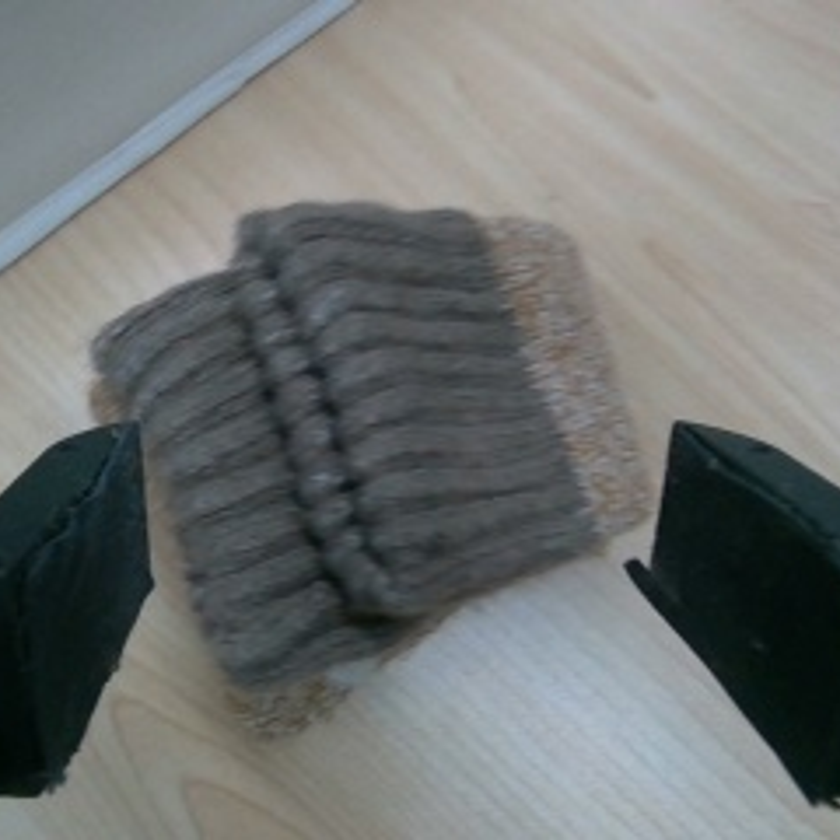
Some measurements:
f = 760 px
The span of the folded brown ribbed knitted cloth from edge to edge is 82 mm.
